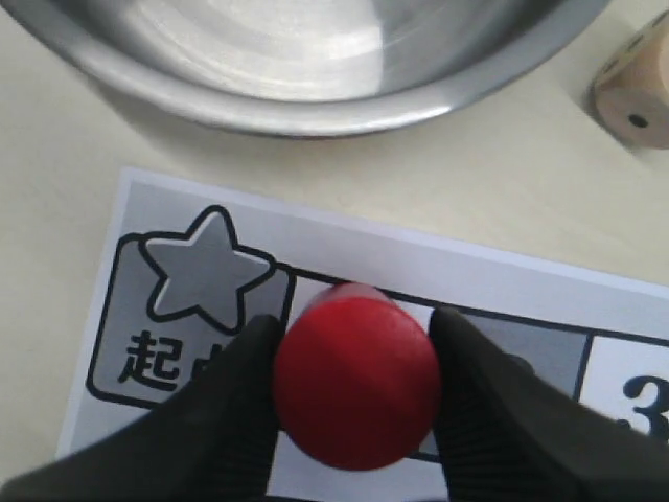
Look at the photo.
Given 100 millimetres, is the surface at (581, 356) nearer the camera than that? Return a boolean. false
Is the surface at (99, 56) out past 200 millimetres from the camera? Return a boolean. false
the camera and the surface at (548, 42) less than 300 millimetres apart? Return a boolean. true
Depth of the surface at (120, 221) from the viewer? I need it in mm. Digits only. 153
